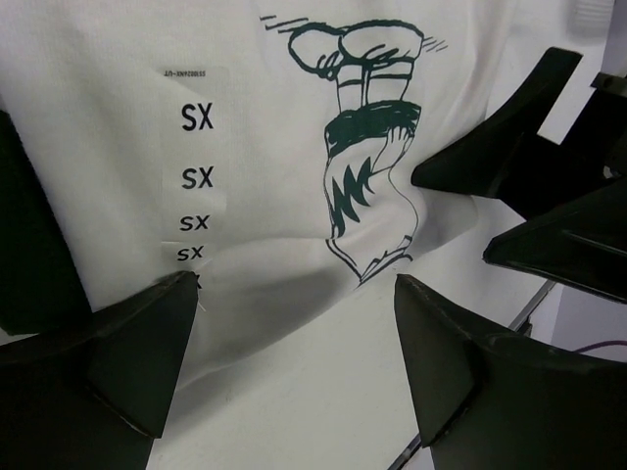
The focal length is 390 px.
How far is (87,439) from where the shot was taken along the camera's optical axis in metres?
0.080

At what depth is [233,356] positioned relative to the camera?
0.181m

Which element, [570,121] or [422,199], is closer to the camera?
[422,199]

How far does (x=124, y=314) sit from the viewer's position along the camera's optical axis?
3.90 inches

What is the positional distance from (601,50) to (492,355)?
612 millimetres

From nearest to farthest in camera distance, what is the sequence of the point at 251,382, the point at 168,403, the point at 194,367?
the point at 168,403, the point at 194,367, the point at 251,382

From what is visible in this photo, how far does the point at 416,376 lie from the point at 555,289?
69.4cm

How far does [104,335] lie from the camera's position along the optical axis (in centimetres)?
8.6

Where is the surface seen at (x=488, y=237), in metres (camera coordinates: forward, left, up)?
(0.379, -0.180, 0.001)

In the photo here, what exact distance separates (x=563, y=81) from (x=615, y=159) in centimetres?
6.4

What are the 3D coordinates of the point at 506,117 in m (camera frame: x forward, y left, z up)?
(0.242, -0.128, 0.077)

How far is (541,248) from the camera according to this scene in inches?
7.16

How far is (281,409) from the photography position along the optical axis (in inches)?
8.77

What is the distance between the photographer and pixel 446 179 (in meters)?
0.253

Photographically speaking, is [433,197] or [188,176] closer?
[188,176]

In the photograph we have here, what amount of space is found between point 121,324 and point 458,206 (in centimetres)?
24.5

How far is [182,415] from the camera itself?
0.174 m

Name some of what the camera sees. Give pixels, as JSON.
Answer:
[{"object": "size sticker strip", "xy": [196, 176]}, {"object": "cartoon drawing", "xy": [367, 127]}]
